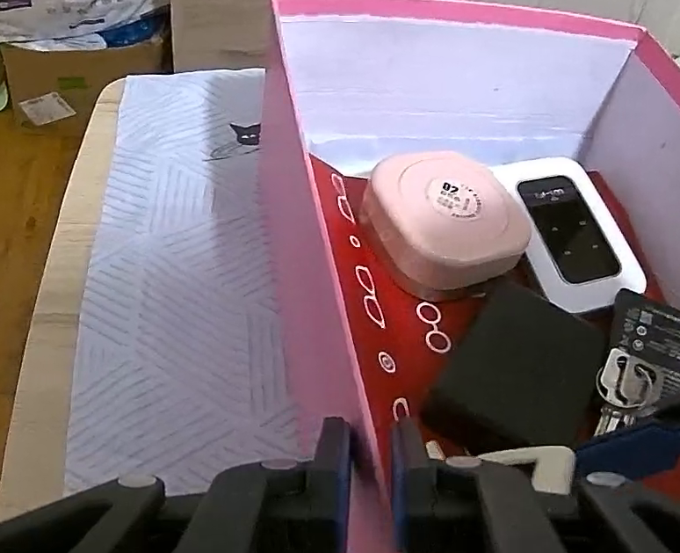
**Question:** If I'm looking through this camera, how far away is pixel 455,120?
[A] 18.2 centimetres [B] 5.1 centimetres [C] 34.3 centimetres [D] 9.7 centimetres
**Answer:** C

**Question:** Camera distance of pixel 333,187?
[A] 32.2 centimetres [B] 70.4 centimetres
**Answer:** A

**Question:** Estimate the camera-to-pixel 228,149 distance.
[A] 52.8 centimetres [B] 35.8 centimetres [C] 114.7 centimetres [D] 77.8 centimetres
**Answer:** B

